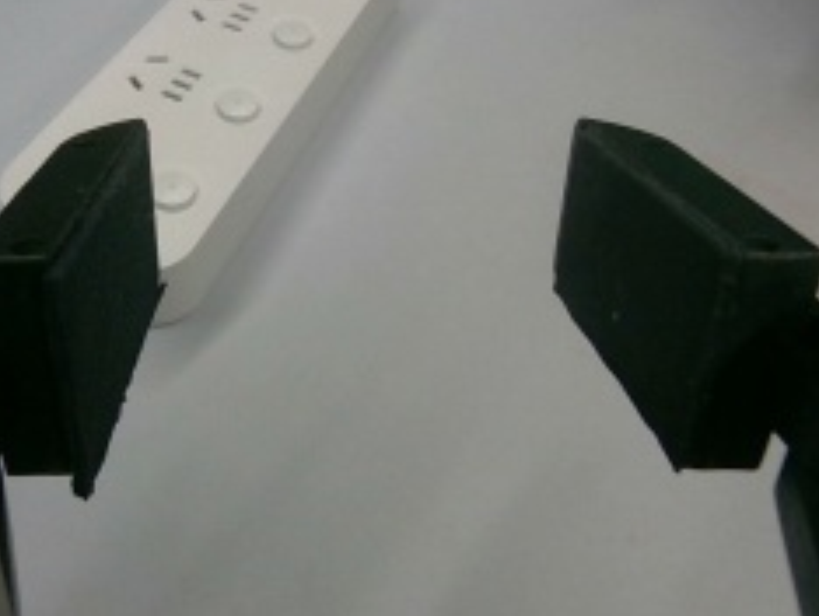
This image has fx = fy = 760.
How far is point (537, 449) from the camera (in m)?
0.226
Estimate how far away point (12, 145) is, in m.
0.285
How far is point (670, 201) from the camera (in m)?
0.084
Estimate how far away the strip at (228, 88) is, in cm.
28.7
